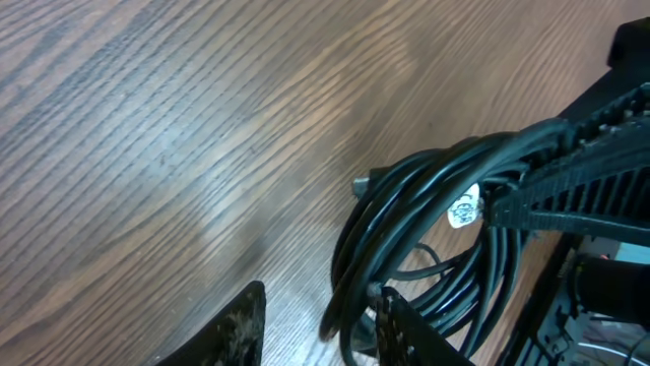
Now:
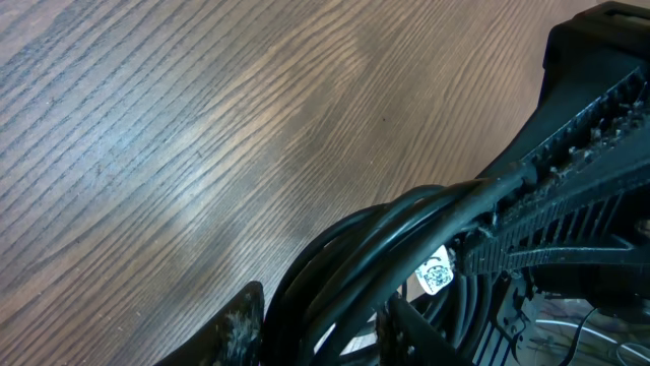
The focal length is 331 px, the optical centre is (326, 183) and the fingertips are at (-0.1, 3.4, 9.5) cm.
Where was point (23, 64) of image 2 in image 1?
[104, 60]
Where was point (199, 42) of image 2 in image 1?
[258, 42]
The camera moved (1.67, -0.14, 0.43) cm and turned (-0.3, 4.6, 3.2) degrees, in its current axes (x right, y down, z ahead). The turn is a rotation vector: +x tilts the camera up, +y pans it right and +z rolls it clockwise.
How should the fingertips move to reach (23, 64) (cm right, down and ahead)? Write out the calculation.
Same point in image 1: (104, 60)
Lens distortion: small
Corrected for the turn = (104, 60) rotated by (0.3, -4.6, -3.2) degrees = (56, 65)
Shift in x = 56 - 23 = 33 px
Pixels from centre = 56 - 326 = -270 px
Depth = (focal length · move right - pixels from centre · move ahead) / shift = (331 · 1.67 - (-270) · 0.43) / 33 = (552.77 - (-116.1)) / 33 = 668.87 / 33 = 20.3 cm
Right of the camera ≈ -18.8 cm
Down from the camera ≈ -7.4 cm
Offset = (right, down, depth) - fingertips = (-18.8, -7.4, 20.3) - (-0.1, 3.4, 9.5) = (-18.7, -10.8, 10.8) cm
Between the fingers? no
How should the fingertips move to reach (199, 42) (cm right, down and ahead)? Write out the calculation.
Same point in image 1: (258, 42)
Lens distortion: small
Corrected for the turn = (258, 42) rotated by (0.3, -4.6, -3.2) degrees = (222, 42)
Shift in x = 222 - 199 = 23 px
Pixels from centre = 222 - 326 = -104 px
Depth = (focal length · move right - pixels from centre · move ahead) / shift = (331 · 1.67 - (-104) · 0.43) / 23 = (552.77 - (-44.72)) / 23 = 597.49 / 23 = 26.0 cm
Right of the camera = (x - centre x) · depth / focal length = (199 - 326) · 26.0 / 331 = -10.0 cm
Down from the camera = (y - centre y) · depth / focal length = (42 - 183) · 26.0 / 331 = -11.1 cm
Offset = (right, down, depth) - fingertips = (-10.0, -11.1, 26.0) - (-0.1, 3.4, 9.5) = (-9.9, -14.5, 16.5) cm
Between the fingers? no
